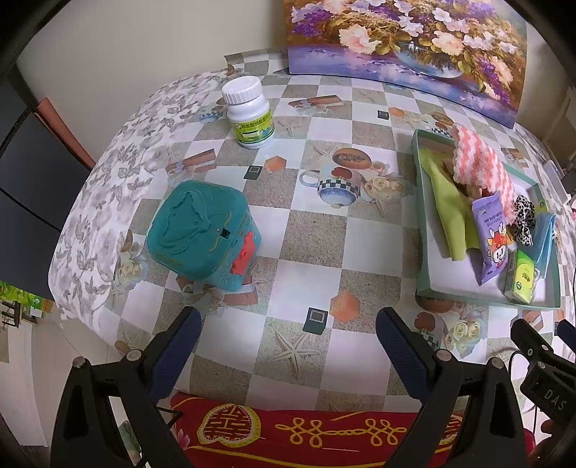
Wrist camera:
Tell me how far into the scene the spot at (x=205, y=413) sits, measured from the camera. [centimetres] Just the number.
14
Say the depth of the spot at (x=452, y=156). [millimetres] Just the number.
252
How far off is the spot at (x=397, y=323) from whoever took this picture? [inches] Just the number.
3
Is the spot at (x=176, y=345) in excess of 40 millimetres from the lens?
yes
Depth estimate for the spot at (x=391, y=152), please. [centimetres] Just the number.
27
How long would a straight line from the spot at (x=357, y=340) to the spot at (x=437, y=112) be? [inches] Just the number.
17
